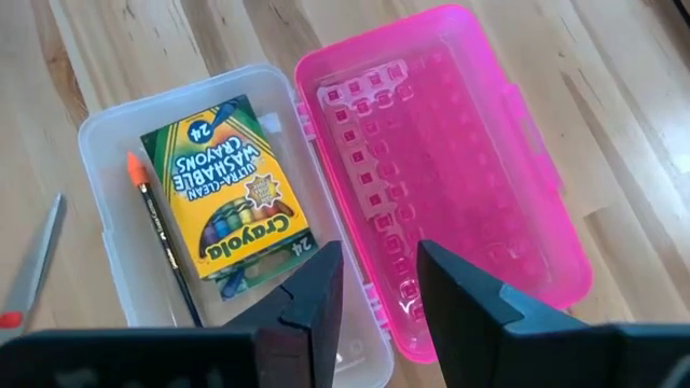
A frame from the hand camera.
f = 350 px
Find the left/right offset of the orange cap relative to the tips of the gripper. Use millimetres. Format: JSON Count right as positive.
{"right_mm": -156}
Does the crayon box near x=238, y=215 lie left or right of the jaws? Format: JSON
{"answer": "left"}
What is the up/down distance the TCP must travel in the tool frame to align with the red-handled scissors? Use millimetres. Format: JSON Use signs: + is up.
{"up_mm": -89}
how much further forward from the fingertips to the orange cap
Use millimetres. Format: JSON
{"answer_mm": 131}
